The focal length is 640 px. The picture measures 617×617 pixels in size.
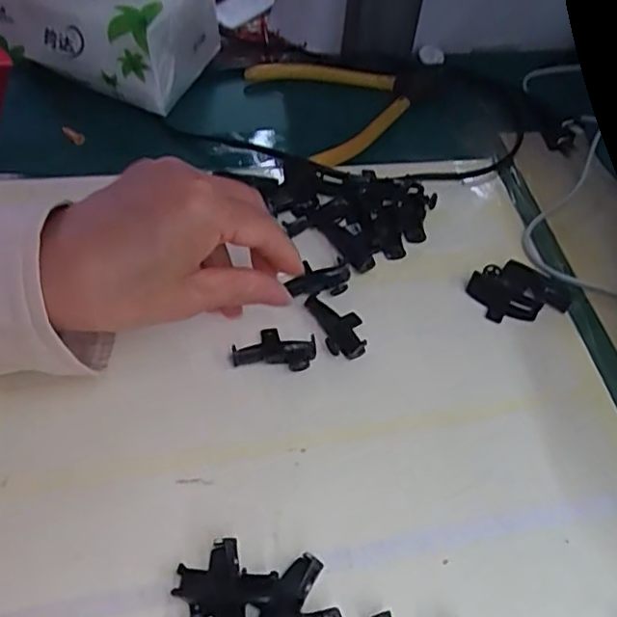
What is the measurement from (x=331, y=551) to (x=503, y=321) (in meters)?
0.162

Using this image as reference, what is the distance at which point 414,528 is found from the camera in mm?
281

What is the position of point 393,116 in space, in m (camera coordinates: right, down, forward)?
(0.060, -0.136, 0.453)

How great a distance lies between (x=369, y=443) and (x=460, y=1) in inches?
13.85

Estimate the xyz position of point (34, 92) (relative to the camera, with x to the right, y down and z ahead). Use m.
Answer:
(-0.189, -0.149, 0.439)

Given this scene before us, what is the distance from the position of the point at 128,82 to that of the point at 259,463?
0.273m

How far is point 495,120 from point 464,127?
0.029 metres

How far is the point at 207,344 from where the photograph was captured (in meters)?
0.330

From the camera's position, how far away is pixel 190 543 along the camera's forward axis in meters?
0.266

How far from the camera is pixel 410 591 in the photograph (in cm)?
26.3

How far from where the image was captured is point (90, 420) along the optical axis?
29.5 cm

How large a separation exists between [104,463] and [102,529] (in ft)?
0.097

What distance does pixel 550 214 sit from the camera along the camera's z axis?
0.404m

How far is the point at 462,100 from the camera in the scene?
480 mm

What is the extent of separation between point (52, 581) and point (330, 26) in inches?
16.85

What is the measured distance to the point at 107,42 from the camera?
39.9 centimetres

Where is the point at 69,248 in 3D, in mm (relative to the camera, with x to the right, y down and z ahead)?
(-93, -23, 249)

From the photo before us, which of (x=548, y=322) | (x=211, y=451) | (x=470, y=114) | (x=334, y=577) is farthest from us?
(x=470, y=114)

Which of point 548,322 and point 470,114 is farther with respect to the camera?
point 470,114

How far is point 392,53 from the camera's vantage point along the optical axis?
0.491 metres

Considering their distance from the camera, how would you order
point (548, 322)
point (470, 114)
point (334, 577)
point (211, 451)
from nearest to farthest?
point (334, 577) → point (211, 451) → point (548, 322) → point (470, 114)

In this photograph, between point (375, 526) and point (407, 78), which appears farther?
point (407, 78)

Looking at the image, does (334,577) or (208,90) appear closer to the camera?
(334,577)
